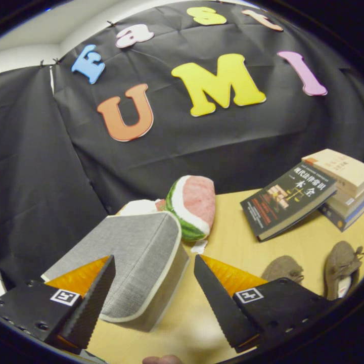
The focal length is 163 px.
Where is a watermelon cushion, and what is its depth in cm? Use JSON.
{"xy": [192, 205], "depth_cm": 43.8}
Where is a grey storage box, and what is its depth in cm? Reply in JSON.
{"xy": [134, 263], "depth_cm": 21.9}
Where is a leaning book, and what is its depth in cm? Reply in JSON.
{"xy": [286, 199], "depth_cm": 34.2}
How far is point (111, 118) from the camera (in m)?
0.82
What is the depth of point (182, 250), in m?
0.35
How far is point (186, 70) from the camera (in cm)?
56.2
